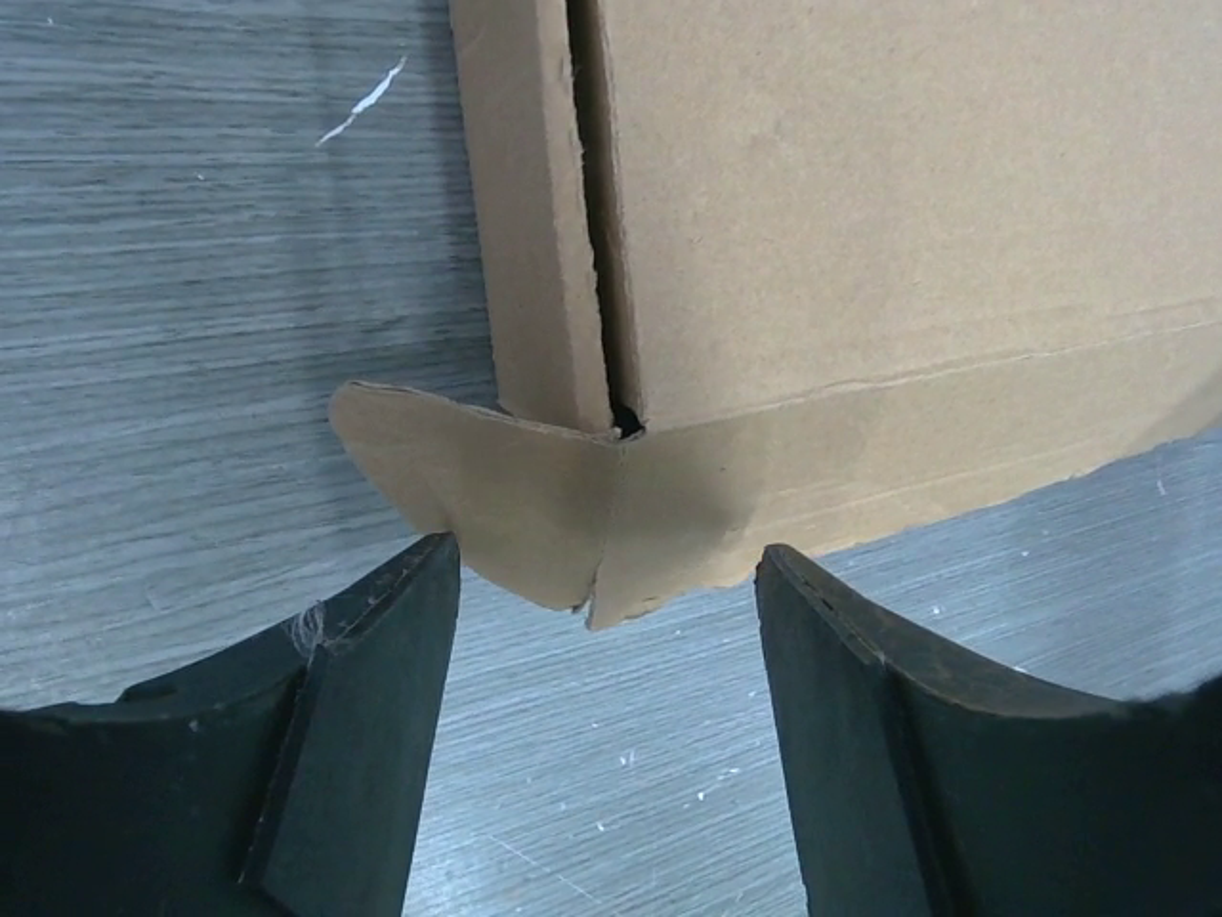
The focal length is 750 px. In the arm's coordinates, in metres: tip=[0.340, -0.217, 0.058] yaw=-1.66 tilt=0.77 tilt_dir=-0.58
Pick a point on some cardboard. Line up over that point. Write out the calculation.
Cardboard: at (884, 262)
Spot straight below the gripper: (600, 546)
Gap right in the image ~ 0.054 m
Gap up in the image ~ 0.056 m
Image right, in the arm's axes = (cos(yaw), sin(yaw)) = (cos(-1.66), sin(-1.66)) = (-0.089, -0.996)
Image up, in the arm's axes = (-sin(yaw), cos(yaw)) = (0.996, -0.089)
Move = gap right * image right + gap up * image up = 0.054 * (-0.089, -0.996) + 0.056 * (0.996, -0.089) = (0.051, -0.059) m
Target = tip + move = (0.340, -0.217) + (0.051, -0.059) = (0.391, -0.276) m
Distance to move = sqrt(0.051**2 + (-0.059)**2) = 0.078 m
Lined up already (within 0.02 m)? 0.078 >= 0.02, so no
